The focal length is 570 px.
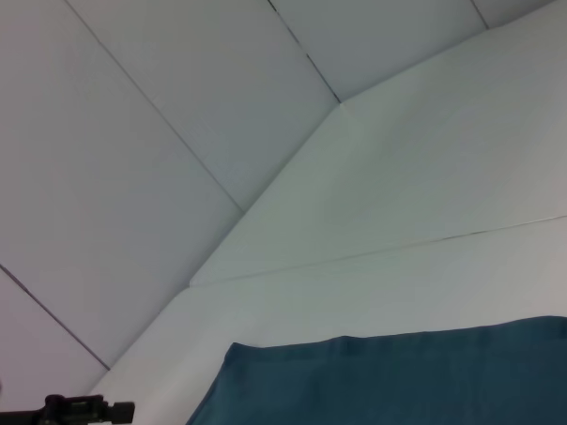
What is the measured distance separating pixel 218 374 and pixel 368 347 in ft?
0.663

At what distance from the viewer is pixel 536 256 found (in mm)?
458

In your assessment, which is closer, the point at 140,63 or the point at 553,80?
the point at 553,80

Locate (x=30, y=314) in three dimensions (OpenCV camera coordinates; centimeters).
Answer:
(-37.9, 15.3, 86.3)

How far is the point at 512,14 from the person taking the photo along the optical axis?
3.178ft

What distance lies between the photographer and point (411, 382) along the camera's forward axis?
425 millimetres

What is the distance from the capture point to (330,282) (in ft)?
2.137

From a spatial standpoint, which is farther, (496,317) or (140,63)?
(140,63)

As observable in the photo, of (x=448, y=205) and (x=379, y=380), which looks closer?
(x=379, y=380)

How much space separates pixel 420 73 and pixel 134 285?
659mm

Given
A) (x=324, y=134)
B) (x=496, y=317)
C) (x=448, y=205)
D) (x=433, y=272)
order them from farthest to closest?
(x=324, y=134), (x=448, y=205), (x=433, y=272), (x=496, y=317)

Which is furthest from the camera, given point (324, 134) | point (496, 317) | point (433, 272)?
point (324, 134)

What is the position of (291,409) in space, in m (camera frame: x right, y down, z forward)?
(0.007, 0.171, 0.497)

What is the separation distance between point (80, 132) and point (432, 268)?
25.56 inches

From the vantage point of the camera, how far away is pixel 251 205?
1.133 meters

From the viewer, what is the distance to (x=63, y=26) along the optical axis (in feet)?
3.102

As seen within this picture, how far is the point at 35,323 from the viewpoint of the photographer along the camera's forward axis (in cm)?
86.5

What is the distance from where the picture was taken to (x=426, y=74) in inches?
41.89

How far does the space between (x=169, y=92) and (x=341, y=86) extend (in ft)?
1.349

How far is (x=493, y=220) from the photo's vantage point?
1.768ft

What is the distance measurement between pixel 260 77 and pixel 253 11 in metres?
0.140

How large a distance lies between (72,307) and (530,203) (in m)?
0.690

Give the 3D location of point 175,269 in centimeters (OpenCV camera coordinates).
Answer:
(-19.2, 10.2, 101.1)
